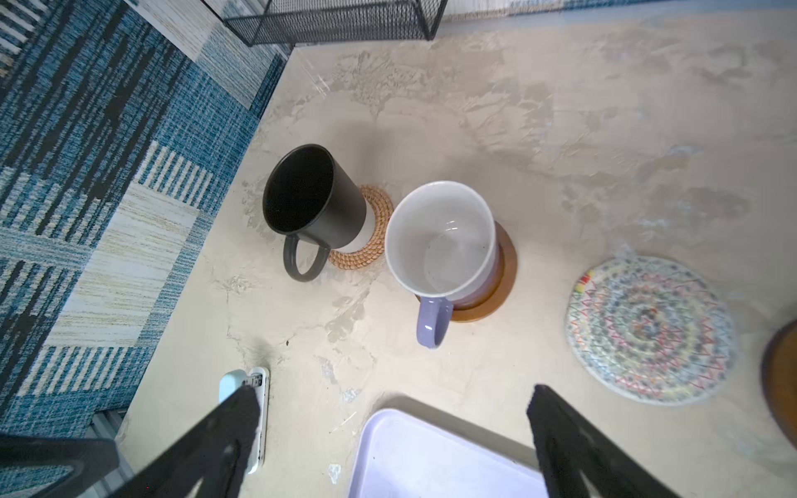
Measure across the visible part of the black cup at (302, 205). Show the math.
True size ≈ 10.2 cm
Endpoints: (273, 169), (337, 248)
Size in the image = √((337 − 273)² + (248 − 169)²) = 102 px
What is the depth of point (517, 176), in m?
0.300
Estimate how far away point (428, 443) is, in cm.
26.1
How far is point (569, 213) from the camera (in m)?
0.270
